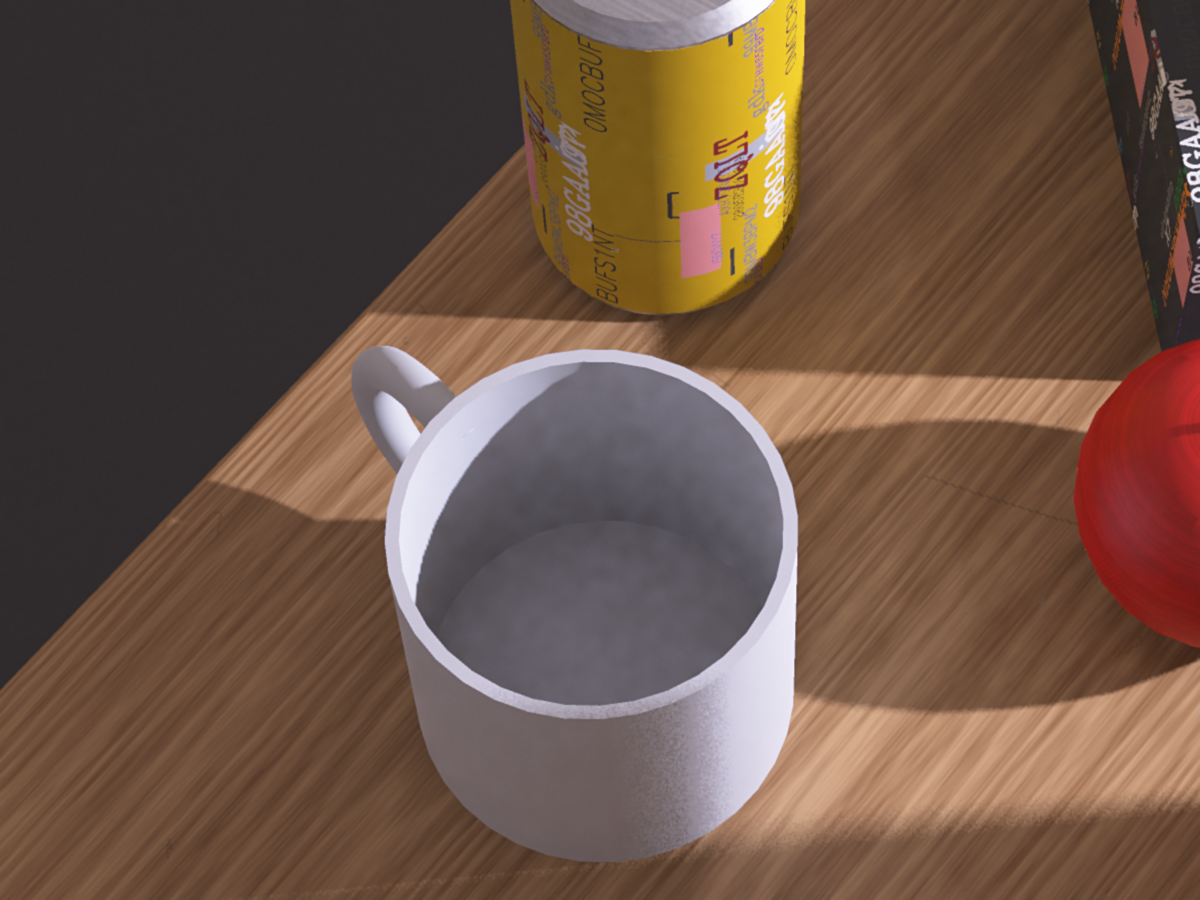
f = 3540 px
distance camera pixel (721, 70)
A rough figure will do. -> 769 millimetres
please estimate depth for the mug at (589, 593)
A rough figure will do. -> 823 millimetres
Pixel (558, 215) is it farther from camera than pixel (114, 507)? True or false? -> false
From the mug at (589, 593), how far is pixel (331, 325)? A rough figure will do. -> 846 millimetres
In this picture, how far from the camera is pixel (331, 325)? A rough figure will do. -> 1654 millimetres
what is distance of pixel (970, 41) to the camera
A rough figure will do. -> 896 millimetres
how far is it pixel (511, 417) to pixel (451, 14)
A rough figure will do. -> 980 millimetres
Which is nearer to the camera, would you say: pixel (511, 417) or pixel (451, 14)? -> pixel (511, 417)
